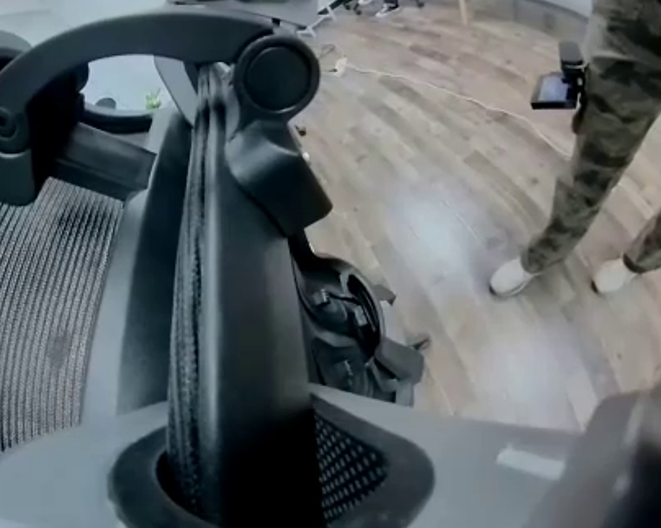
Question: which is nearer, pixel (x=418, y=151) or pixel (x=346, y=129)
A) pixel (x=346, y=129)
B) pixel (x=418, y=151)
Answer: B

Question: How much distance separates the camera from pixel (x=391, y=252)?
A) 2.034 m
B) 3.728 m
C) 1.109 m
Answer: C

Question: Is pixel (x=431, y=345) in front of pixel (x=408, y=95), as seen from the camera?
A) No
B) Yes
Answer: B

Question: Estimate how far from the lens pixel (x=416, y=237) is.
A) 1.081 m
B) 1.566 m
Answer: A

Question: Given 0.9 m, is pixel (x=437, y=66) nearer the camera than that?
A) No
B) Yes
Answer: A

